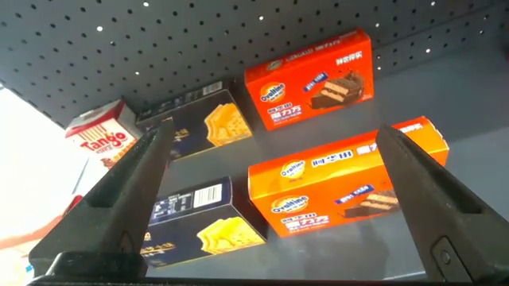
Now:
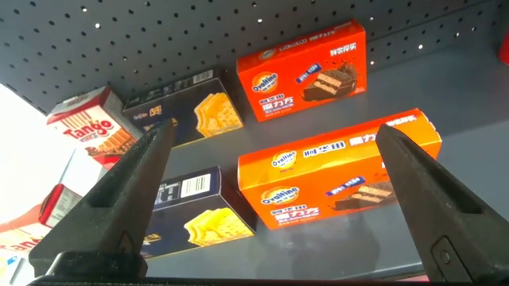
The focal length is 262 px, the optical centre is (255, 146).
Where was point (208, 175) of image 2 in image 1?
[220, 186]
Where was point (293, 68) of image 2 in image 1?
[300, 78]
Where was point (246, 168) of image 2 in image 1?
[256, 178]
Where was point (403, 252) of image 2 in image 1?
[412, 258]
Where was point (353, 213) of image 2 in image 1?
[363, 220]
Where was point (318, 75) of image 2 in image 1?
[325, 83]
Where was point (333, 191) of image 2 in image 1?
[342, 199]
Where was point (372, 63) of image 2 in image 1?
[379, 69]
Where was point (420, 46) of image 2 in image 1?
[427, 50]
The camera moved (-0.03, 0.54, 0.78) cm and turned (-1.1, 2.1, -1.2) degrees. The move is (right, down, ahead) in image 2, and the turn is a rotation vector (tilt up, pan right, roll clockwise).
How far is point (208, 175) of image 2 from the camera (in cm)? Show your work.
In image 1: (220, 186)
Lens distortion: small
With the camera's turn undone = (220, 186) rotated by (1.1, -2.1, 1.2) degrees = (210, 180)
Shift in y = 180 − 175 = 5 px, too small to triangulate
Depth by eye ≈ 25.6 cm
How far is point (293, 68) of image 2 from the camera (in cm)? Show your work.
In image 1: (300, 78)
Lens distortion: small
With the camera's turn undone = (300, 78) rotated by (1.1, -2.1, 1.2) degrees = (292, 74)
Shift in y = 74 − 68 = 6 px, too small to triangulate
Depth by eye ≈ 36.7 cm
